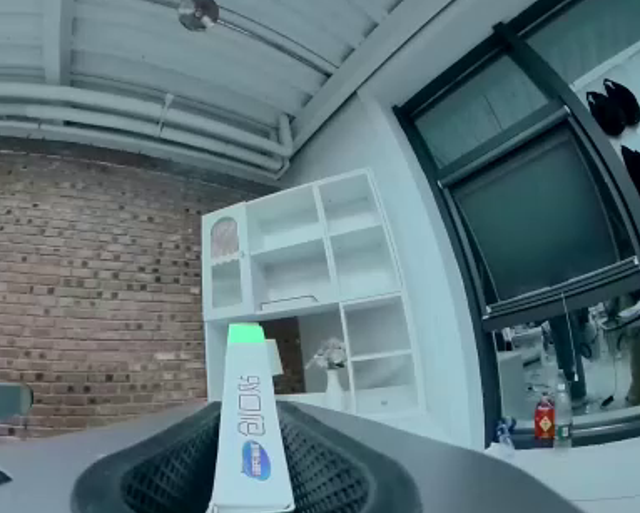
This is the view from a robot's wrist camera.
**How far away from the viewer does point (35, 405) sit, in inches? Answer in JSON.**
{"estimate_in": 24}

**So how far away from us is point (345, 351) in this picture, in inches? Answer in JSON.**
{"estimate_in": 46}

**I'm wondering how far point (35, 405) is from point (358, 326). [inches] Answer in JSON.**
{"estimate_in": 71}

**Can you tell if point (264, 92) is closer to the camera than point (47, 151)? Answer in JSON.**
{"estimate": false}

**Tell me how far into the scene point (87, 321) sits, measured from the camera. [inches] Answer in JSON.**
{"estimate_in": 38}

